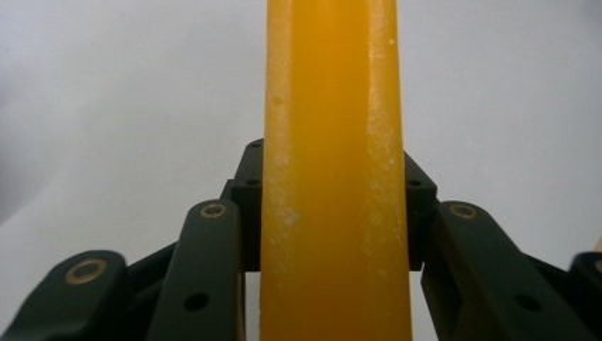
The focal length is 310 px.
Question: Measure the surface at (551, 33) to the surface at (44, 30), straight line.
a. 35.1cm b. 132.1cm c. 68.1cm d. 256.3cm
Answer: a

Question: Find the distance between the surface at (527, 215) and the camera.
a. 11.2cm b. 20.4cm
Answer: b

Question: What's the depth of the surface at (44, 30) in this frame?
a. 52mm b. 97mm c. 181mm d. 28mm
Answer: c

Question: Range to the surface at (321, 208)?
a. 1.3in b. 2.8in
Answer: b

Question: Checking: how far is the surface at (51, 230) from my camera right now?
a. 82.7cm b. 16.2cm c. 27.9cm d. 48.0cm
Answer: b

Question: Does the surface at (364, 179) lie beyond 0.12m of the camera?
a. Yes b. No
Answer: b

